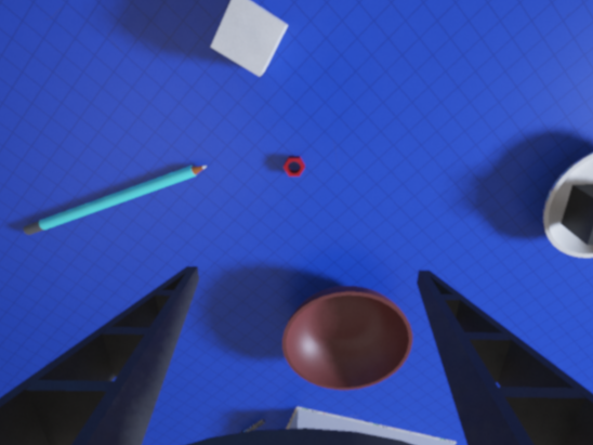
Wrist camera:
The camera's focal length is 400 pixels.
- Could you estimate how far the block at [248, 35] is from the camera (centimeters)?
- The camera is 21.4 cm from the block at [248, 35].
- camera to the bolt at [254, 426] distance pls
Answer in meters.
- 0.397 m or so.
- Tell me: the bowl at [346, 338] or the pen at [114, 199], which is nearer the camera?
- The pen.
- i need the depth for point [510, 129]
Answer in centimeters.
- Roughly 26.3 cm.
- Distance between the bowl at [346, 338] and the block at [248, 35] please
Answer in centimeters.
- Looks like 25.0 cm.
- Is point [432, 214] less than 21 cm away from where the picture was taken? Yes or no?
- no
